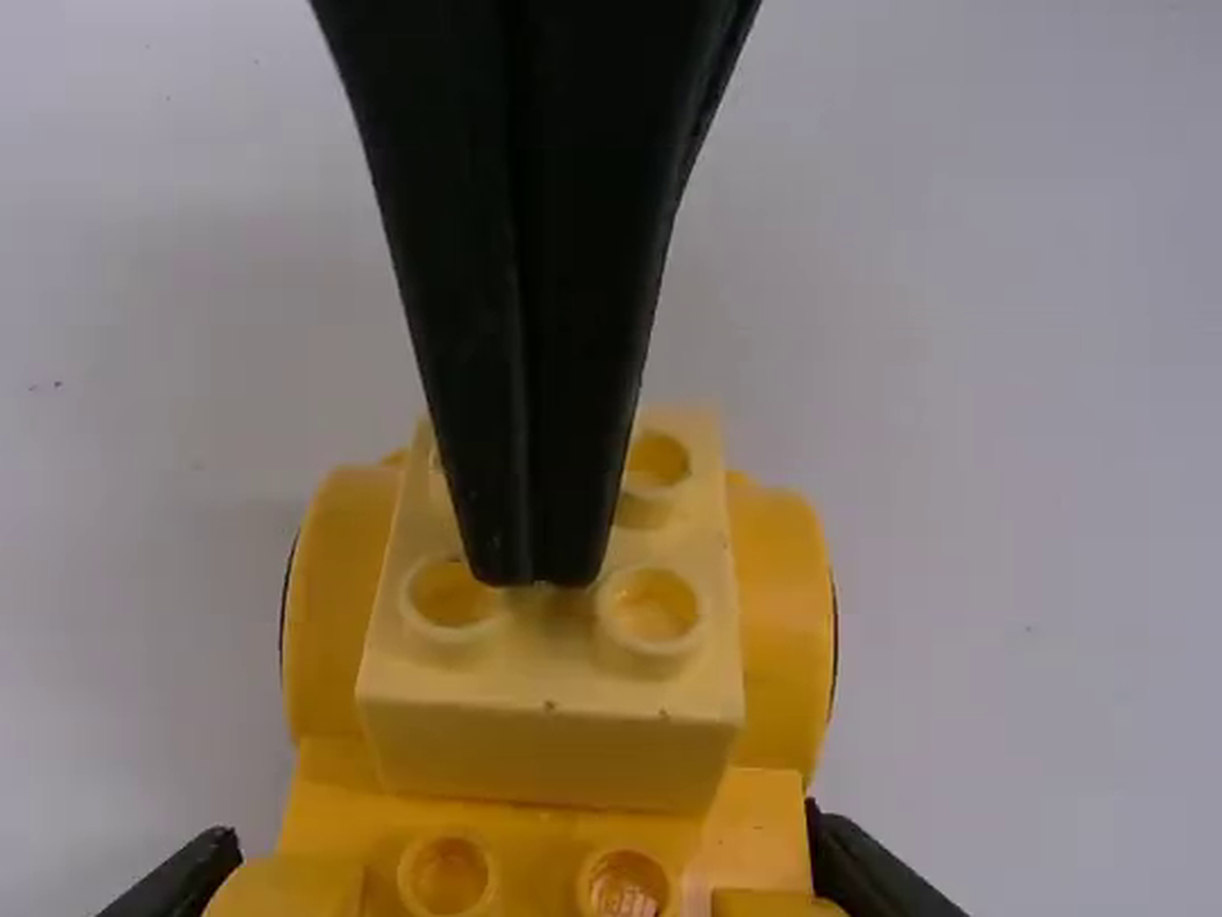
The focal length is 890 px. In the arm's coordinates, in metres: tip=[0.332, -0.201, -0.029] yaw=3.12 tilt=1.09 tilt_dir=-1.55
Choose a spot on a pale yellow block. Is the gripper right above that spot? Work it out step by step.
Pale yellow block: at (550, 748)
Going straight down, the gripper lands at: (523, 870)
Gap right in the picture: about 0.004 m
Gap up in the picture: about 0.002 m
Picture right, in the arm's axes = (cos(yaw), sin(yaw)) = (cos(3.12), sin(3.12)) = (-1.000, 0.022)
Picture up, in the arm's axes = (-sin(yaw), cos(yaw)) = (-0.022, -1.000)
Move = gap right * picture right + gap up * picture up = 0.004 * (-1.000, 0.022) + 0.002 * (-0.022, -1.000) = (-0.004, -0.002) m
Goal = tip + move = (0.332, -0.201) + (-0.004, -0.002) = (0.328, -0.203) m
Distance to move = sqrt((-0.004)^2 + (-0.002)^2) = 0.004 m
Lined up (within 0.02 m)? 0.004 < 0.02, so yes
